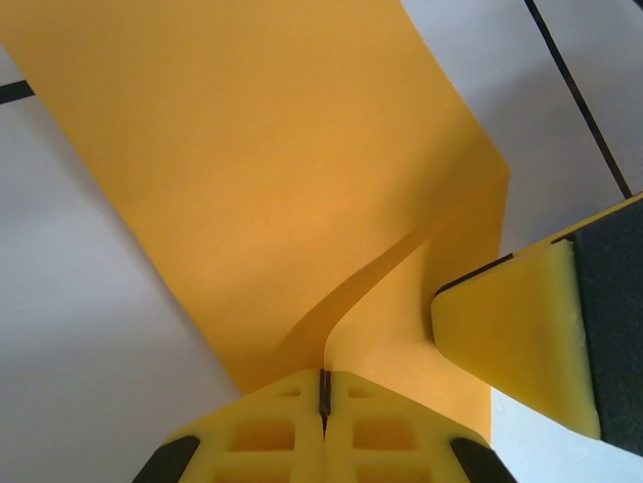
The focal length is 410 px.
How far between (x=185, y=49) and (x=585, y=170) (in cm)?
12.6

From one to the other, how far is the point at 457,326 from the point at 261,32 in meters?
0.087

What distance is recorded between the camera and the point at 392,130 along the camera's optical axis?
4.33 inches

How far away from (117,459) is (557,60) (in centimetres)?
17.0

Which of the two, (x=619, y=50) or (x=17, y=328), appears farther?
(x=619, y=50)

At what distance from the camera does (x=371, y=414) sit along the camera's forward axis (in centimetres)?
7.1

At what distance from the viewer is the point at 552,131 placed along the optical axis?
13.0 cm

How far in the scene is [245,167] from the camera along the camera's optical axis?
97mm

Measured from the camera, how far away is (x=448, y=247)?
4.29 inches

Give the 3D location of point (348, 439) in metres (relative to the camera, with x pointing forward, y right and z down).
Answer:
(0.064, 0.004, 0.031)

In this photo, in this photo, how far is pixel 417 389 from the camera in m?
0.099

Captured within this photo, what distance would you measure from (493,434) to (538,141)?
0.088m

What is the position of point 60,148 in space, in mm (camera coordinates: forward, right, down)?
(88, -57, -20)

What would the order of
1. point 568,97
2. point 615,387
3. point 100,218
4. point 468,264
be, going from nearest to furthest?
1. point 615,387
2. point 100,218
3. point 468,264
4. point 568,97

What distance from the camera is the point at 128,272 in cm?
8.8

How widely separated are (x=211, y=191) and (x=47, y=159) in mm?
35

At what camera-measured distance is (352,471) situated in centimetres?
5.6

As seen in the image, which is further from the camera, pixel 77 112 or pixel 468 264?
pixel 468 264

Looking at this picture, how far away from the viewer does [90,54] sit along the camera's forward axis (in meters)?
0.090

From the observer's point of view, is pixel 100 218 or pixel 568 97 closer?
pixel 100 218

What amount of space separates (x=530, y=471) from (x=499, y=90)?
0.111m

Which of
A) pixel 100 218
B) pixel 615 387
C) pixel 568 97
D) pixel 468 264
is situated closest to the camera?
pixel 615 387

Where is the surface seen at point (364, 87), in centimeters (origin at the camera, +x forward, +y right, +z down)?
(11.0, 1.2, -4.2)
